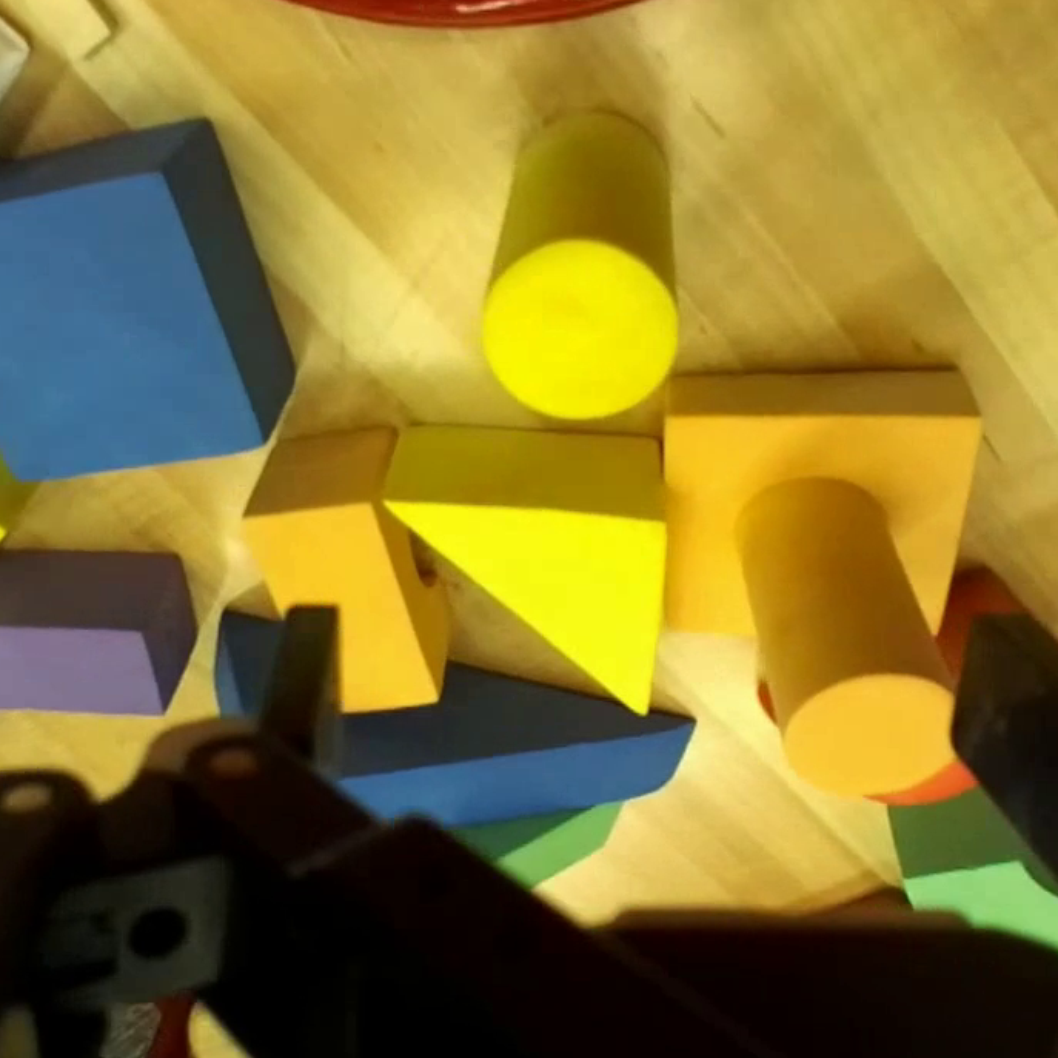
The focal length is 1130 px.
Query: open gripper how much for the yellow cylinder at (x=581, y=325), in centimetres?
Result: About 3.4 cm, judging by the image.
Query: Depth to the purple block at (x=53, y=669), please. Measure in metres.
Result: It's about 0.351 m away.
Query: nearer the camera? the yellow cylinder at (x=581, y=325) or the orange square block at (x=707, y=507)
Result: It's the yellow cylinder.
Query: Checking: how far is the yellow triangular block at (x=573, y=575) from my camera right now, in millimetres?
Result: Looks like 300 mm.
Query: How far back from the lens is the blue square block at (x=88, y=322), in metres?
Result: It's about 0.274 m away.
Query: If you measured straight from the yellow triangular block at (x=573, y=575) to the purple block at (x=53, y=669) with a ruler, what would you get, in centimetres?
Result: Somewhere around 16.7 cm.
